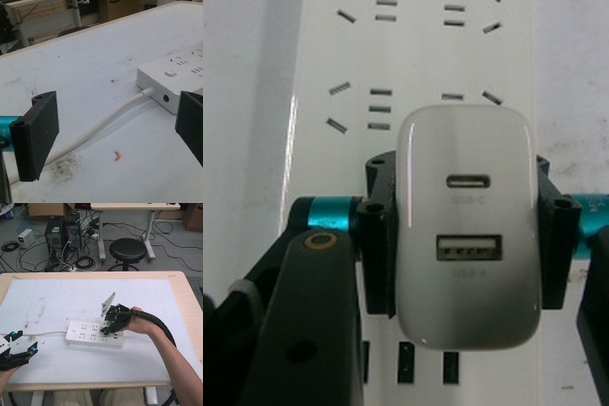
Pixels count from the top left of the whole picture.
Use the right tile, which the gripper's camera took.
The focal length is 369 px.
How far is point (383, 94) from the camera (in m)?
0.128
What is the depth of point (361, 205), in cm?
8.5
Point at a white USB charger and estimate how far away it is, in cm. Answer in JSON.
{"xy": [467, 229], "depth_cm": 8.6}
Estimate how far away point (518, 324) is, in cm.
8.4
